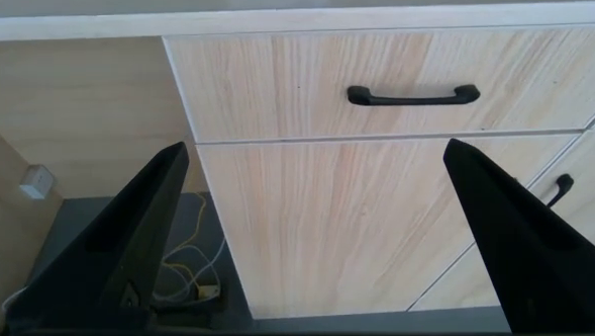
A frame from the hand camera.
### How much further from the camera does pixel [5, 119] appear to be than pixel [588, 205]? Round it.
15 inches.

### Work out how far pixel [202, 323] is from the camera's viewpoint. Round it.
41 inches.

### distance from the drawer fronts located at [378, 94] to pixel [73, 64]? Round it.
33 inches.

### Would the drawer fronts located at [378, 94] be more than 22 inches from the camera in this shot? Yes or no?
No.

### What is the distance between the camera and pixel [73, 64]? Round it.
33 inches.

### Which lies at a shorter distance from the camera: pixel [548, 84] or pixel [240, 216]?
Pixel [548, 84].

